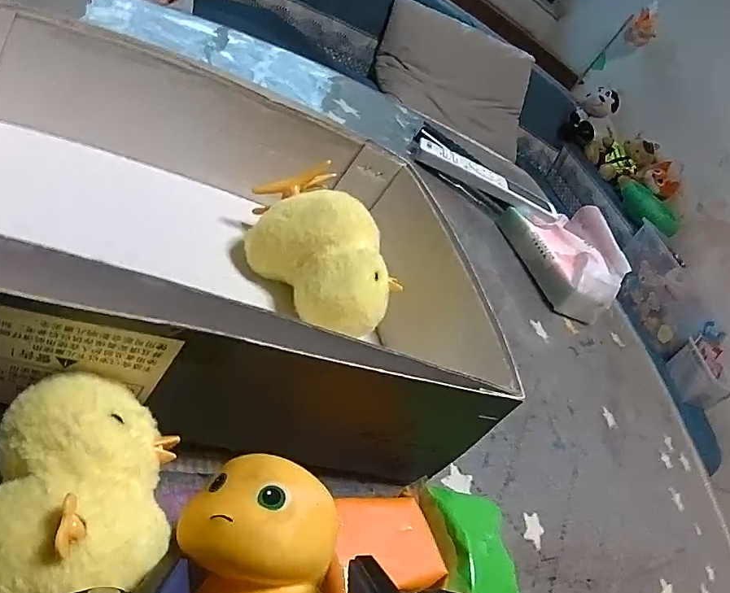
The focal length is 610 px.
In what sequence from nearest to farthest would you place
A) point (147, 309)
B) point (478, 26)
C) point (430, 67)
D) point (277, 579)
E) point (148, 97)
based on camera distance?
point (277, 579) → point (147, 309) → point (148, 97) → point (430, 67) → point (478, 26)

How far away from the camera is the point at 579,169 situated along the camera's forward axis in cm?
233.9

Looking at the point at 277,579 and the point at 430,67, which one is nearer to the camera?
the point at 277,579

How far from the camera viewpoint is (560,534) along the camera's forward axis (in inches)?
13.02

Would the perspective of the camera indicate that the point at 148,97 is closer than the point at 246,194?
Yes

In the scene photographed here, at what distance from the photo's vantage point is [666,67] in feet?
7.521

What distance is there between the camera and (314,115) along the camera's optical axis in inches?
13.43

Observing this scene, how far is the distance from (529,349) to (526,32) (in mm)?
2677

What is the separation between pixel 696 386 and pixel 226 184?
1888 mm

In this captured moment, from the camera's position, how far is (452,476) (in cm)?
30.2

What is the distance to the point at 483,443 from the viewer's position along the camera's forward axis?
33.9cm

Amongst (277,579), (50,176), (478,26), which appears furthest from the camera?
(478,26)

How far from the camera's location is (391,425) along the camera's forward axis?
226mm

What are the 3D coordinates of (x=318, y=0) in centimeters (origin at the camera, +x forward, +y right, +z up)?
(183.7, -11.5, 99.3)

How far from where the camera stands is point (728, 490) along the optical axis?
1.791 metres

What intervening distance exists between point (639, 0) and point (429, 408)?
3.008m

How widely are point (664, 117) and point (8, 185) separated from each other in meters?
2.602

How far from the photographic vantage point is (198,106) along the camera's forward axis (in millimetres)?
313

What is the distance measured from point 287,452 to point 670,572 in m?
0.356

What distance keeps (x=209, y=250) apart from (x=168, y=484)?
137 millimetres

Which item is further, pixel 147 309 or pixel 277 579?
pixel 147 309

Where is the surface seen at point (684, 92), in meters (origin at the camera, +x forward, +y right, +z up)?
(2.214, 1.362, 0.922)

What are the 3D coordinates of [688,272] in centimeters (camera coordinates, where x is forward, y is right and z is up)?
(209.3, 124.4, 14.8)
